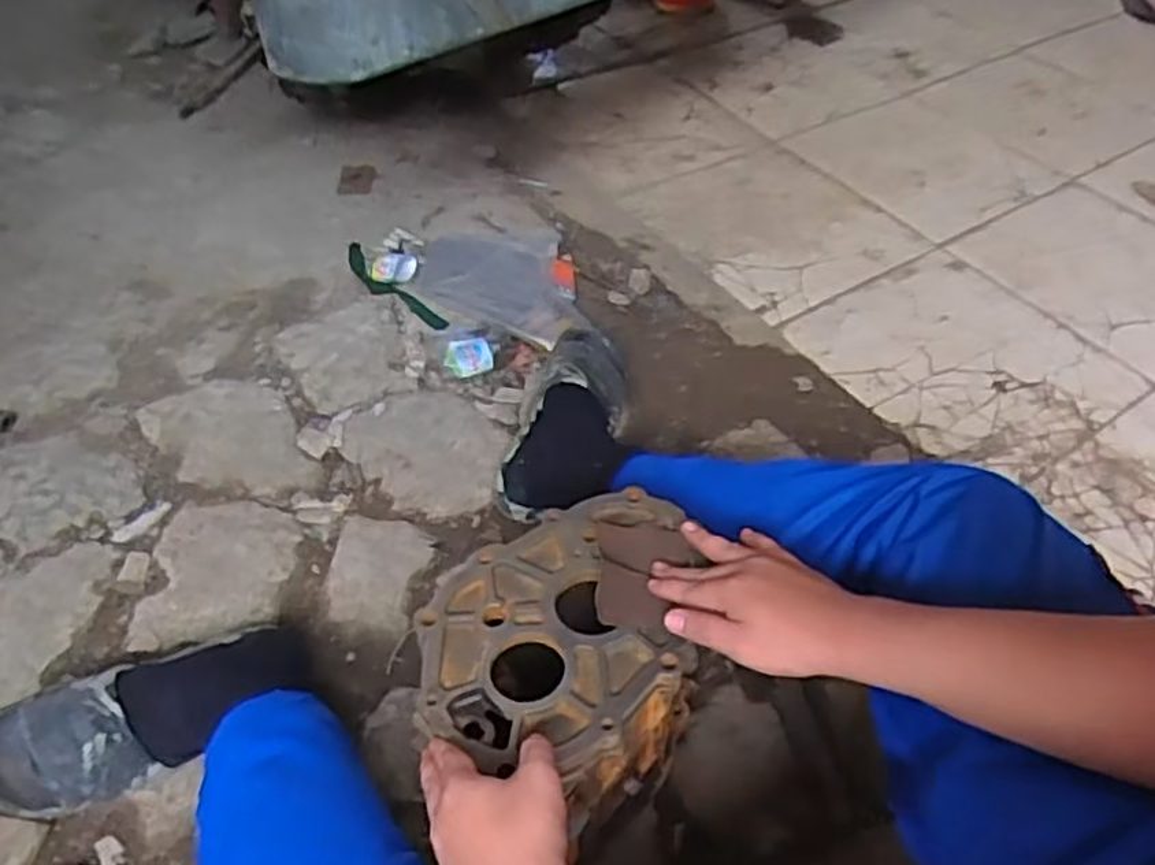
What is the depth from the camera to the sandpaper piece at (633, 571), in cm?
72.3
